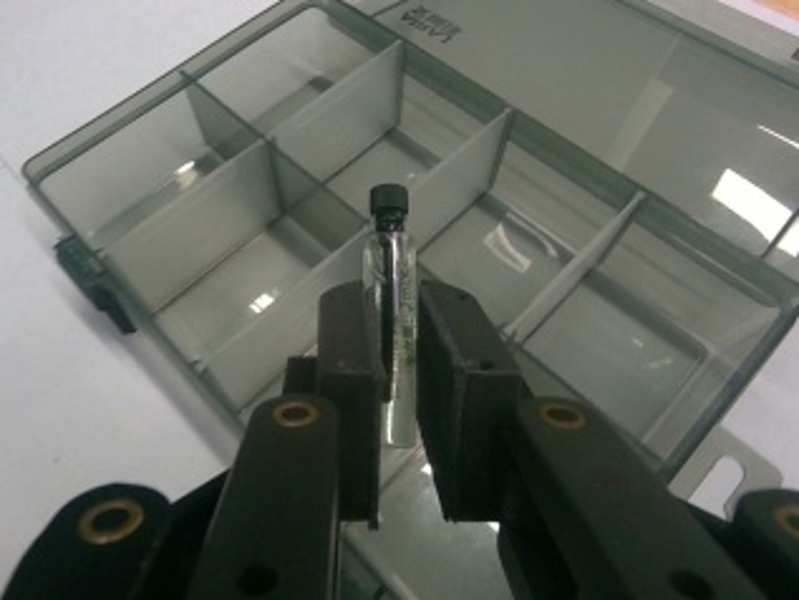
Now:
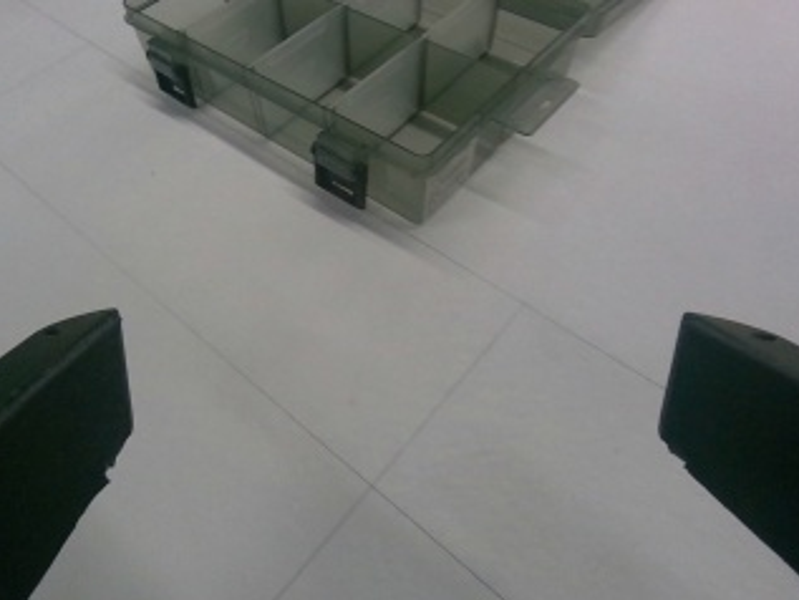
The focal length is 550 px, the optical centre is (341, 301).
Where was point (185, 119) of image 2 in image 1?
[117, 346]
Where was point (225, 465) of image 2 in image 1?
out of view
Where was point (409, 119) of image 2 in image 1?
hidden
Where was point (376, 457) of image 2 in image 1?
out of view
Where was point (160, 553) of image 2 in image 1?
out of view
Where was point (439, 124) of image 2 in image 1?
hidden
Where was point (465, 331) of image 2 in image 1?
out of view
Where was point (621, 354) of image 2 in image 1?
out of view
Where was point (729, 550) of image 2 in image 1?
out of view
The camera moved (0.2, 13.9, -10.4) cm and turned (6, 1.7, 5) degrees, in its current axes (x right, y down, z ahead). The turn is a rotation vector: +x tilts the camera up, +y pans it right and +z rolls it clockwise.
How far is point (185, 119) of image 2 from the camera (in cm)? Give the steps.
In image 1: (117, 346)
Lens distortion: small
With the camera's turn undone = (117, 346) rotated by (-6, -1.7, -5) degrees = (101, 426)
Disparity in y = 426 - 119 = 307 px
Pixels from centre = 426 - 301 = 125 px
Depth = (focal length * move down - pixels from centre * move ahead) / disparity = (550 * 13.9 - 125 * (-10.4)) / 307 = (7645 - (-1300)) / 307 = 8945 / 307 = 29.1 cm
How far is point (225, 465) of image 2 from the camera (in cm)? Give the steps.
In image 1: out of view, so can't triangulate
Depth by eye ~ 18.9 cm
